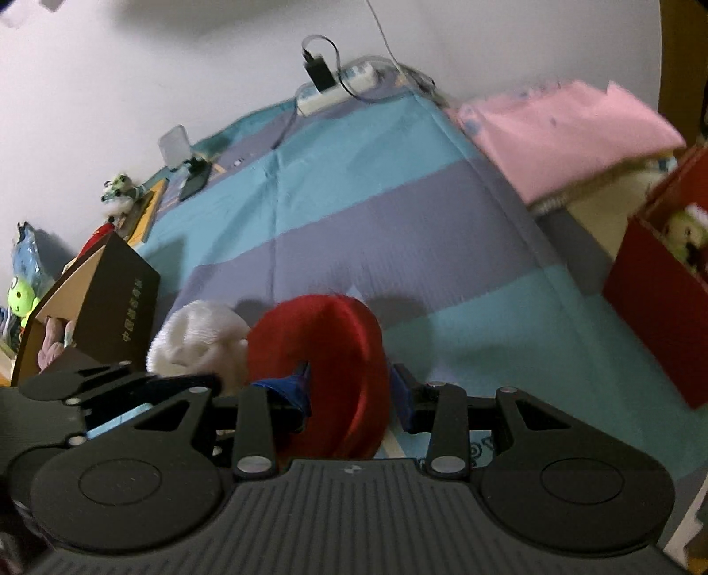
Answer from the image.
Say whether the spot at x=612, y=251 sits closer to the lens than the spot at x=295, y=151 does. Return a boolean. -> True
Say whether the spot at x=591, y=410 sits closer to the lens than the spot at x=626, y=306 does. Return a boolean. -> True
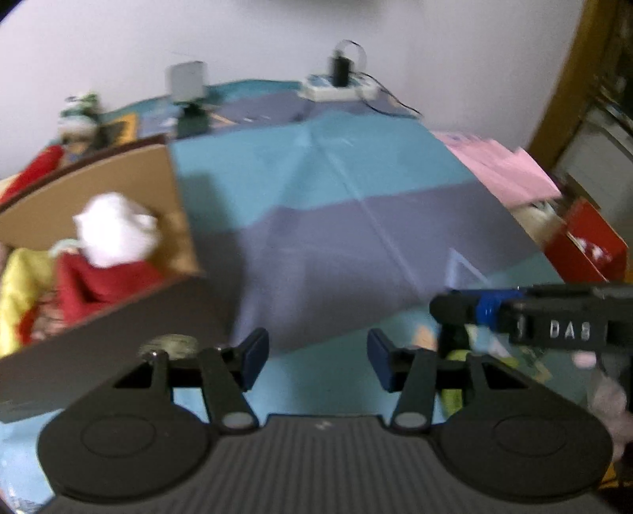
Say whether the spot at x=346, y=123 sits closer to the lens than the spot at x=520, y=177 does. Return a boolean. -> True
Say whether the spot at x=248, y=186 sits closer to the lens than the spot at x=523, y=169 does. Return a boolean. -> True
